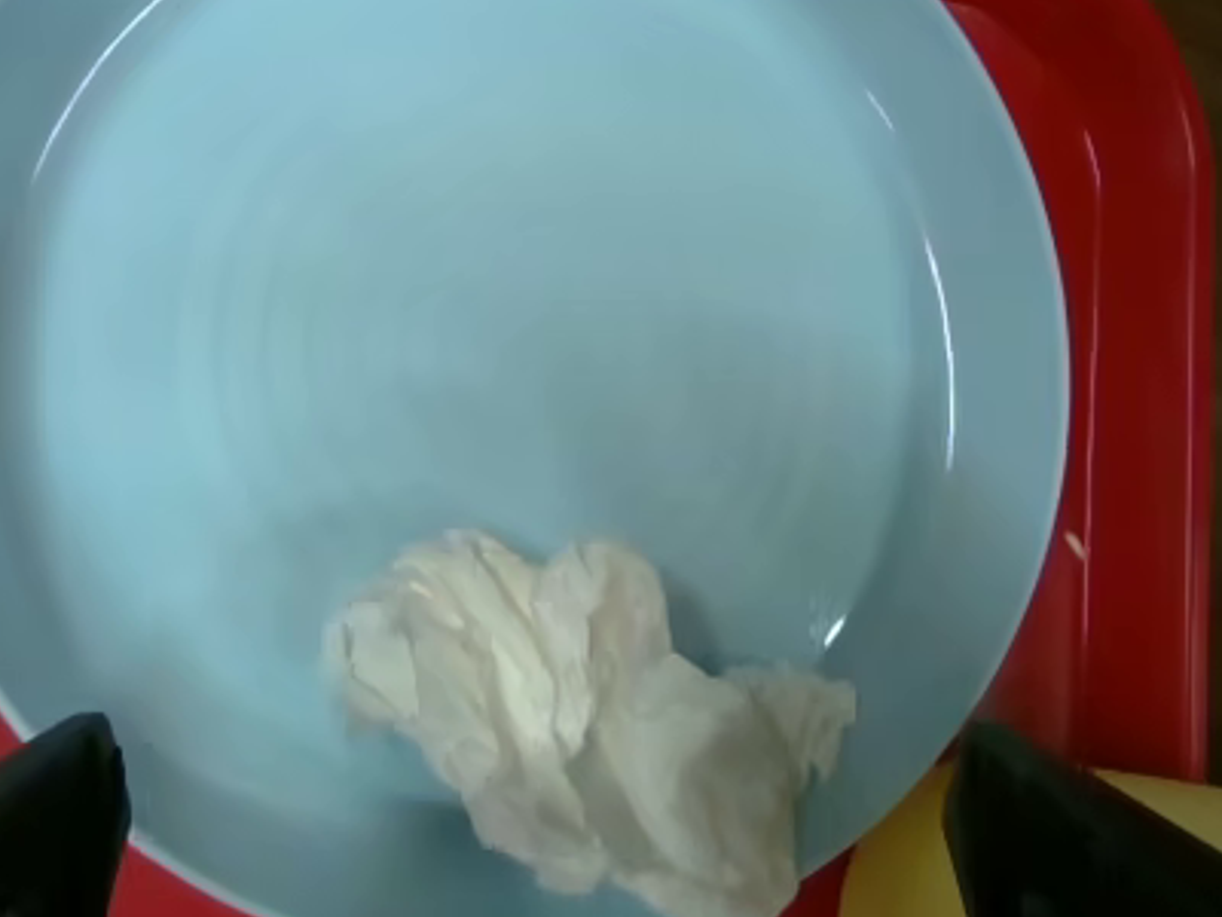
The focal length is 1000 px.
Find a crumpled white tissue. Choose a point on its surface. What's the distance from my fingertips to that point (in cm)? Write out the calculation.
Where the fingertips would meet: at (535, 766), depth ≈ 9.5 cm
Crumpled white tissue: at (591, 735), depth ≈ 13.1 cm
Ahead = object depth - fingertip depth = 13.1 - 9.5 = 3.6 cm
Right of the fingertips ≈ 0.7 cm
Down from the fingertips ≈ 0.8 cm
Total distance = sqrt(ahead^2 + right^2 + down^2) = sqrt(3.6^2 + 0.7^2 + 0.8^2) = 3.8 cm
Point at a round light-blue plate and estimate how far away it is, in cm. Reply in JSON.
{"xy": [331, 261], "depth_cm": 16.3}
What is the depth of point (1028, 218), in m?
0.173
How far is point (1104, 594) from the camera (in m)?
0.194
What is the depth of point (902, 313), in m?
0.186
